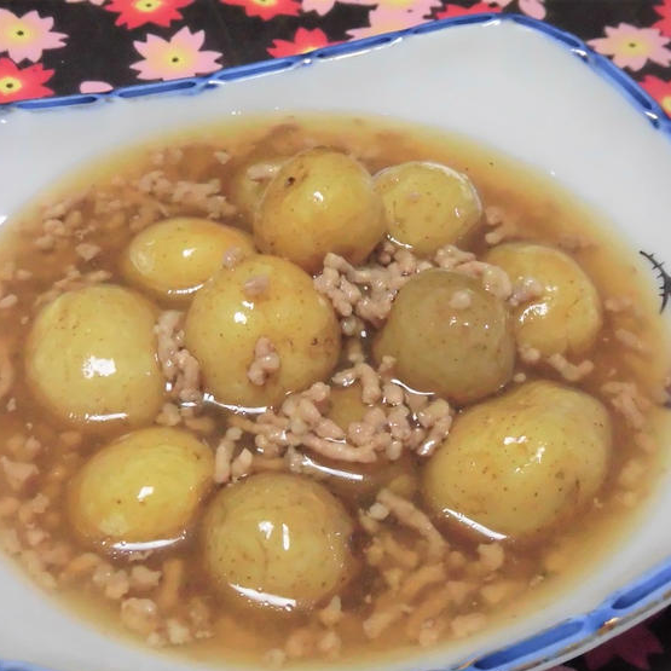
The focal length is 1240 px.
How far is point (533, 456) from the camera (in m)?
0.246
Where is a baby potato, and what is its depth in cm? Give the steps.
Position in the image: (522, 461)
Opposite edges: (428, 499), (609, 422)
Size in pixels = sqrt((609 - 428)^2 + (499 - 422)^2) = 197 px
Real size: about 4.0 cm
Distance = focal length * real size / size in pixels = 1240 * 4.0 / 197 = 25.2 cm
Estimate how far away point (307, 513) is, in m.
0.244
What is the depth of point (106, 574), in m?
0.248
